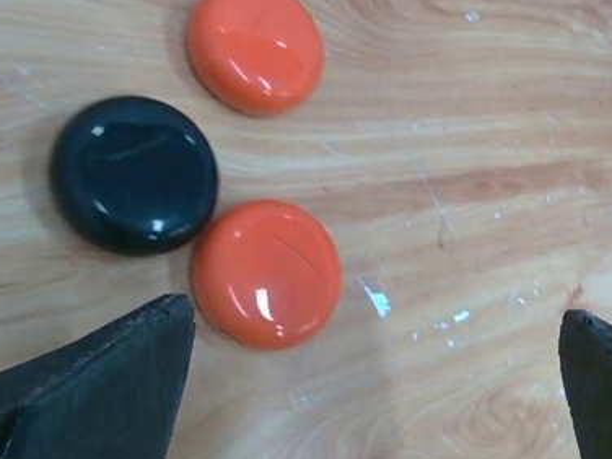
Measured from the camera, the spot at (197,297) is 201 mm away.
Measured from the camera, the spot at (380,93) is 268 mm away.
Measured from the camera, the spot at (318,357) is 224 mm away.
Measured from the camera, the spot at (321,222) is 238 mm away.
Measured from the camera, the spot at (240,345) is 211 mm away.
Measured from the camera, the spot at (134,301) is 199 mm away.
